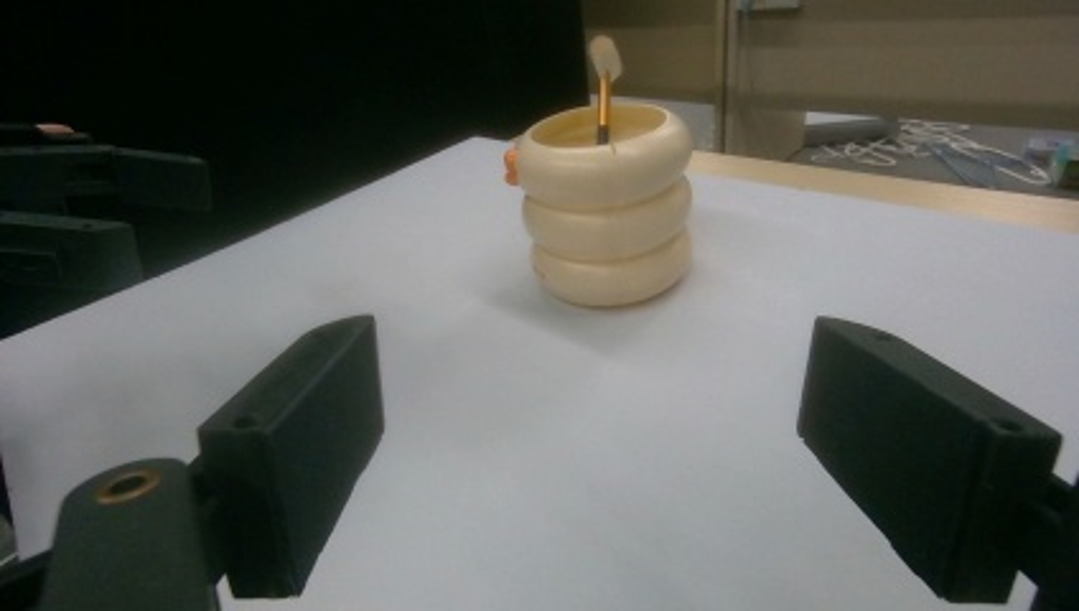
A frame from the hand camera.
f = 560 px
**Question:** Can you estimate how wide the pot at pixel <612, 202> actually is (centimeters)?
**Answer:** 10

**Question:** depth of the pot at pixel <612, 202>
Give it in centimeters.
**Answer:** 30

